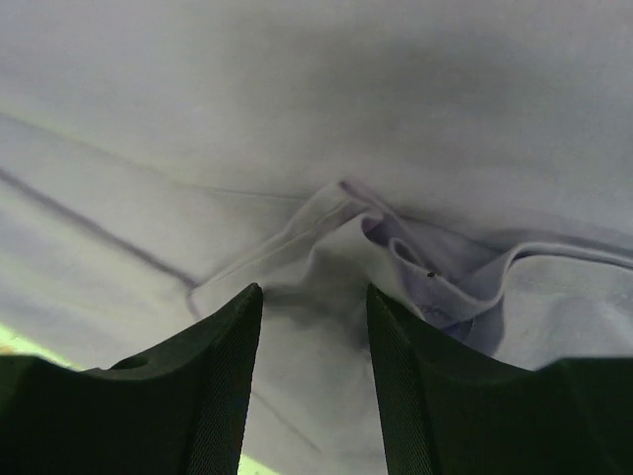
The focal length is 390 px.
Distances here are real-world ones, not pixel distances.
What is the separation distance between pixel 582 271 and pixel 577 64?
0.07 meters

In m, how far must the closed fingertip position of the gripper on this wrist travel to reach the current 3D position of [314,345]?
0.03

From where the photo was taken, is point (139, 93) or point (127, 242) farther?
point (127, 242)

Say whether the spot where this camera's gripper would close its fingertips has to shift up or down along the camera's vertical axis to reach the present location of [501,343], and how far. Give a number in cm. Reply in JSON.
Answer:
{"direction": "down", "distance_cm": 1.9}

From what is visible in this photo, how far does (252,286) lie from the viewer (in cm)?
14.4

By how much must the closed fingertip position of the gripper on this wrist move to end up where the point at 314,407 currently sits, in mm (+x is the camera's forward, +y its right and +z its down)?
(31, 0, 58)

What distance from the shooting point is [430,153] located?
0.13 metres

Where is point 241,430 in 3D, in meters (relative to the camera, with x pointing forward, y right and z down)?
(0.108, -0.021, 0.053)

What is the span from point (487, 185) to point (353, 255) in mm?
51

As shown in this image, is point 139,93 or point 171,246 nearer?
point 139,93

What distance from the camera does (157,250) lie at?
179 millimetres

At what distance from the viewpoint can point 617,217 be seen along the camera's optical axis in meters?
0.12

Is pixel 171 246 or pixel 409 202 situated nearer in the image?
pixel 409 202

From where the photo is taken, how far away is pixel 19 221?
197mm

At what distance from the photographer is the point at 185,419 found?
0.06m

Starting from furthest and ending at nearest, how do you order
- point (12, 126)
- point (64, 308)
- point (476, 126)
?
point (64, 308) > point (12, 126) > point (476, 126)

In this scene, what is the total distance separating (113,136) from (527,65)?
0.16 metres

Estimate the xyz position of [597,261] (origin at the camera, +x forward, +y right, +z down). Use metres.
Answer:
(0.127, 0.093, 0.007)

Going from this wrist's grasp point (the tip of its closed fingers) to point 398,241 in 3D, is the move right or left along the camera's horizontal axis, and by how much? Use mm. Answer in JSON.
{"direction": "right", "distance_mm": 30}

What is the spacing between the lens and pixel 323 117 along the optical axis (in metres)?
0.14

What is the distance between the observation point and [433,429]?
62mm

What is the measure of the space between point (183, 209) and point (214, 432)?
108 mm

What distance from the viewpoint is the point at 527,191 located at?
0.412ft

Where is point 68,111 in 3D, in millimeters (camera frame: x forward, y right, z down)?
(164, -106, -56)

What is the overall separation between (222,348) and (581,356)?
130 mm

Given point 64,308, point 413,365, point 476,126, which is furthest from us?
point 64,308

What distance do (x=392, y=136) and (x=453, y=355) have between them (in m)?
0.08
